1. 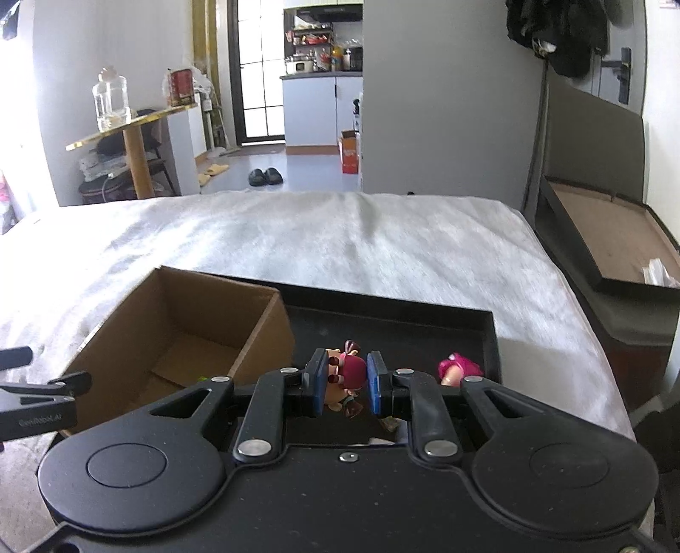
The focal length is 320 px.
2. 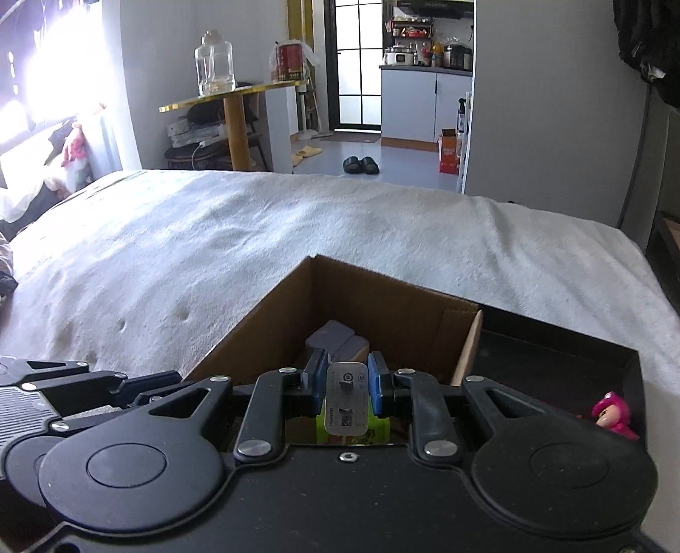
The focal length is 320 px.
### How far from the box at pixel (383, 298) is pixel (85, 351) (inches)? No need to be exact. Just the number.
15

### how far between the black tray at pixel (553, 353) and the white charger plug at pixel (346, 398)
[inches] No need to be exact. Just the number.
11

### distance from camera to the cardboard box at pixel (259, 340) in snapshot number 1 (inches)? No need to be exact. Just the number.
9

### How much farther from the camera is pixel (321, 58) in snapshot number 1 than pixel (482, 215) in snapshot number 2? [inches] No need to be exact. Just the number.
67

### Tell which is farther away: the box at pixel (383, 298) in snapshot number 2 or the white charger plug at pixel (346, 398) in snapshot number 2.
box

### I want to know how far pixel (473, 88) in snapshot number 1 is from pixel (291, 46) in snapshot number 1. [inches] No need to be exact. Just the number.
82

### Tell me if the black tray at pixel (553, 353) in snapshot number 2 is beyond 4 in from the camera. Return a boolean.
true

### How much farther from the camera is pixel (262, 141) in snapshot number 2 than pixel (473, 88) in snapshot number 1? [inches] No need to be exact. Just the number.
17

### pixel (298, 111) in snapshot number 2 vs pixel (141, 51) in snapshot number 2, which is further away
pixel (298, 111) in snapshot number 2

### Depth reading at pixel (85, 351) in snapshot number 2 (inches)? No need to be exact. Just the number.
12

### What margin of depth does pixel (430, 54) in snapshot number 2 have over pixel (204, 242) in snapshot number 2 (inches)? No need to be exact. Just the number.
65

